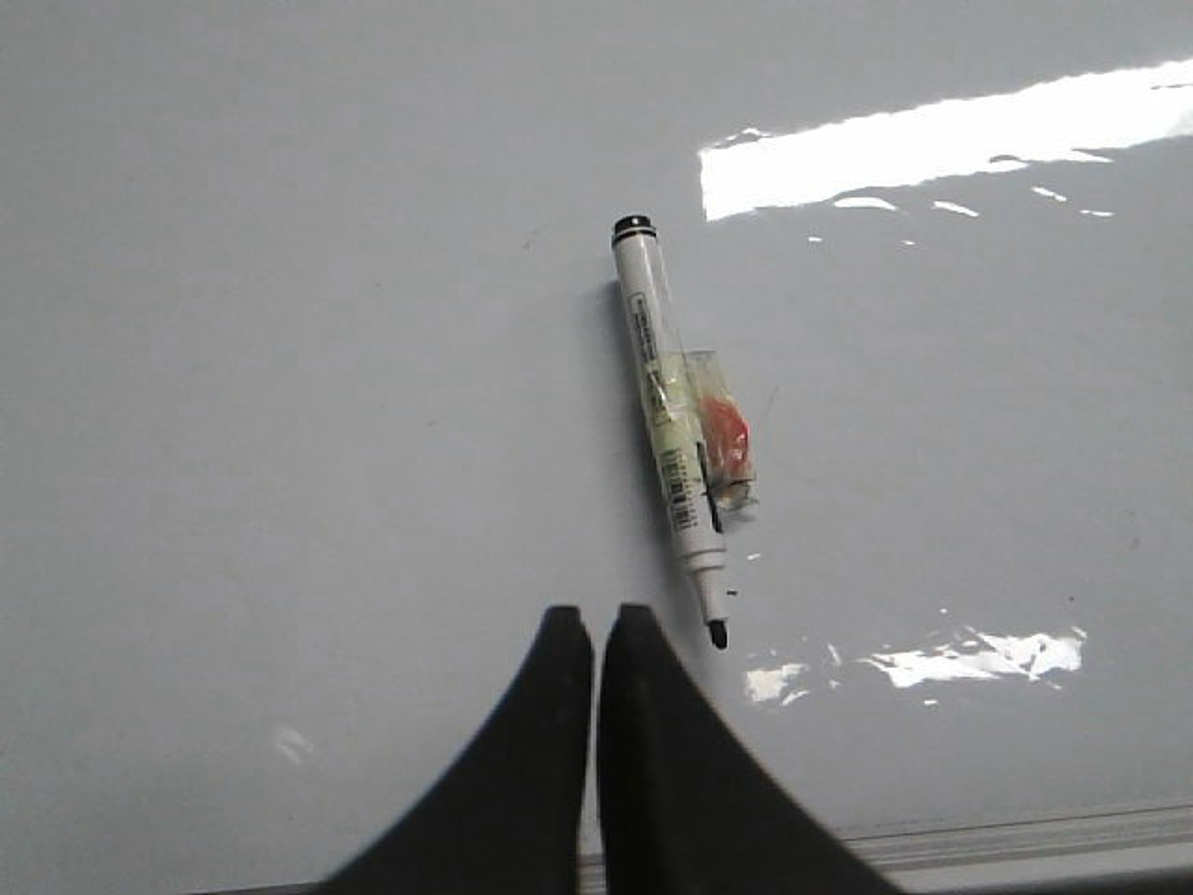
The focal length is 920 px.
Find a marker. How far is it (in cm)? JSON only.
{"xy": [668, 405], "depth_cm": 27.3}
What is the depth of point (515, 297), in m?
0.317
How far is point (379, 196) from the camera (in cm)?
33.5
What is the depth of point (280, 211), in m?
0.336
